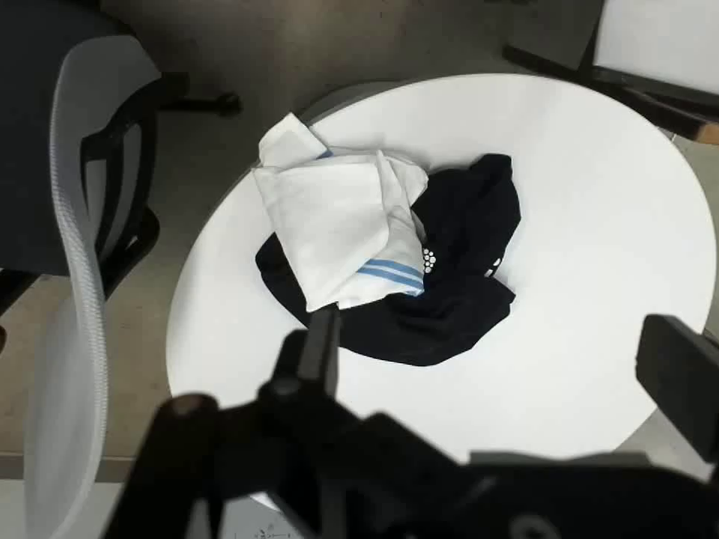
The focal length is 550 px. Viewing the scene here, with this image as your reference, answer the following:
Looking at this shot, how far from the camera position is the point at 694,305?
2.991ft

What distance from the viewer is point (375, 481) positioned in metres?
0.085

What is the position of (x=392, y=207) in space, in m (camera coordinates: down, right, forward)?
(-0.080, 0.042, 0.710)

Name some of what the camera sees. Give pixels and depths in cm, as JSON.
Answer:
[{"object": "black garment", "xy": [419, 329], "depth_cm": 79.5}, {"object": "white cloth", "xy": [329, 221], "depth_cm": 69.8}]

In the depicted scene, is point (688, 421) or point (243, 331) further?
point (243, 331)

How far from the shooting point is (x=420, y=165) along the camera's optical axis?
0.741 metres

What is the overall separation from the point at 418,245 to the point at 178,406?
63.9 cm

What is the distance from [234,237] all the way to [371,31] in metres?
0.921

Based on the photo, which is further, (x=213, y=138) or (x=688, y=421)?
(x=213, y=138)

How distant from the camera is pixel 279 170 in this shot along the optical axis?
70.6 cm

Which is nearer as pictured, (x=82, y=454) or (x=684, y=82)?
(x=82, y=454)

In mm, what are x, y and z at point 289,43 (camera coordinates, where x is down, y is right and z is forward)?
(-586, -180, 1436)

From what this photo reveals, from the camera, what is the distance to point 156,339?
1821 mm

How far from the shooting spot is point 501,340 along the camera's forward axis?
90.2cm

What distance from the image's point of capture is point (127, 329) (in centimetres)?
178.9

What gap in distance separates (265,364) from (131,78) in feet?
1.660

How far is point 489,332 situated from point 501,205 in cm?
24.4

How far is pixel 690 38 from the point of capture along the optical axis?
35.27 inches
